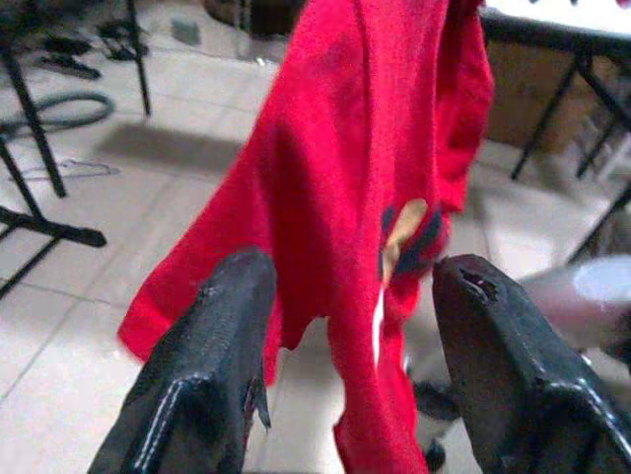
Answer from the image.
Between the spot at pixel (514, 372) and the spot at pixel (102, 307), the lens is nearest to the spot at pixel (514, 372).
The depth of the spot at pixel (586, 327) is 15 in.
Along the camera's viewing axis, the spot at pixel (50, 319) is 38 in out.
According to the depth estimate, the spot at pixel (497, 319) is 3 in from the camera.
